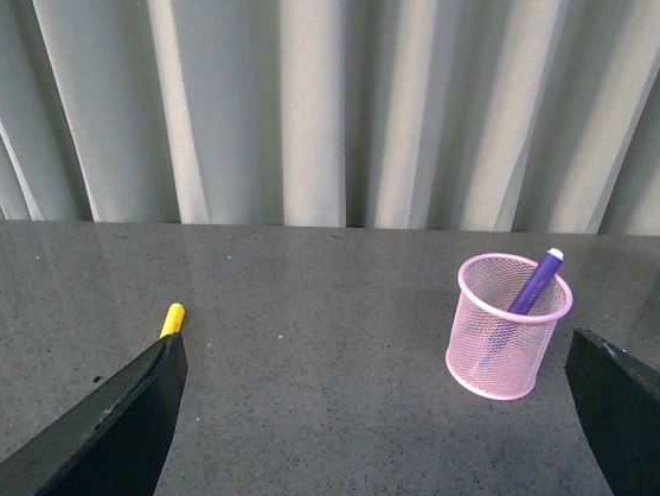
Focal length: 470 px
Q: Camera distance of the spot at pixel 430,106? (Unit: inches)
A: Roughly 22.9 inches.
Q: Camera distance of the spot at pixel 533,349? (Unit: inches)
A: Roughly 14.9 inches.
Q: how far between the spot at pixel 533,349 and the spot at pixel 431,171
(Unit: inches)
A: Roughly 12.7 inches.
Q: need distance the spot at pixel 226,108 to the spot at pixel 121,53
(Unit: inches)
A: Roughly 5.4 inches.
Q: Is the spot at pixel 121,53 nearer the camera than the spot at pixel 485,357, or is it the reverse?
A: The spot at pixel 485,357.
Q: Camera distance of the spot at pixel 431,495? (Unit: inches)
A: Roughly 13.0 inches.
